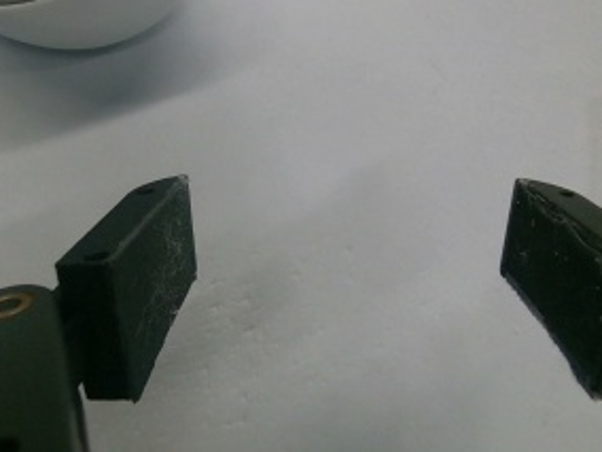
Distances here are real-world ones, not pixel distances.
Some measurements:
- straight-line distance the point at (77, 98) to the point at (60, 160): 2.4 centimeters
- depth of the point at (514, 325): 15.3 centimeters
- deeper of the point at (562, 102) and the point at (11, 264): The point at (562, 102)
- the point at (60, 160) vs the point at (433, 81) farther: The point at (433, 81)
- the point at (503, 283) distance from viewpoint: 15.9 centimeters
